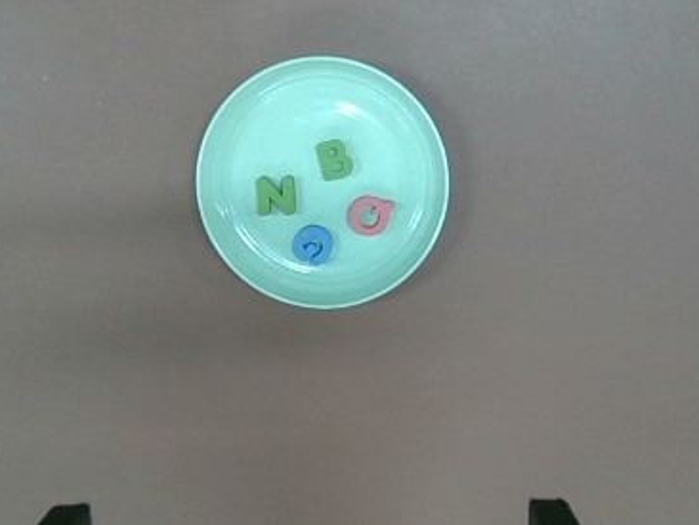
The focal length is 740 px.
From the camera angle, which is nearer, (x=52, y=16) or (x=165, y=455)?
(x=52, y=16)

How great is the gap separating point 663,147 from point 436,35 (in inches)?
7.87

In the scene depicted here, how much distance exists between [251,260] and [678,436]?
0.39m

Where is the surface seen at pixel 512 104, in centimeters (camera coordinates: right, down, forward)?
(12.9, -12.5, 57.7)

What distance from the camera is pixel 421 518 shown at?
66.4cm

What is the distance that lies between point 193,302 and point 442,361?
0.712ft

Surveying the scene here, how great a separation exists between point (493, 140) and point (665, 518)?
36.7 cm

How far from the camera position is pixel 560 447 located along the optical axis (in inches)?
25.16

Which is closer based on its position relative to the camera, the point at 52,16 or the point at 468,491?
the point at 52,16

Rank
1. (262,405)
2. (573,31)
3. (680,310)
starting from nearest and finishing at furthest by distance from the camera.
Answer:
(573,31)
(680,310)
(262,405)

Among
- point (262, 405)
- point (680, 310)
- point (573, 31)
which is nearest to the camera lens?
point (573, 31)

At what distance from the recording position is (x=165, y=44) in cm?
58.6

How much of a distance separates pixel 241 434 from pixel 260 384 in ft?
0.17

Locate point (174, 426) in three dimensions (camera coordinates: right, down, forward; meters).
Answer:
(-0.155, 0.145, 0.661)

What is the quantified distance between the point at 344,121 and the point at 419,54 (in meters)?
0.08

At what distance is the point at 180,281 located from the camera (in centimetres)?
62.9

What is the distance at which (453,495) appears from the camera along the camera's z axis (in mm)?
656

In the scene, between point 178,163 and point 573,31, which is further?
point 178,163

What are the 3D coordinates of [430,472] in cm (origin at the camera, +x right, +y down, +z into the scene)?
(7.2, 18.5, 65.3)

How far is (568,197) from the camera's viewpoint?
0.59 metres

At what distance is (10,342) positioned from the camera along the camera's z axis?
65.4cm

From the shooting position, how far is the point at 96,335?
64.6 cm

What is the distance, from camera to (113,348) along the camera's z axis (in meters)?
0.65
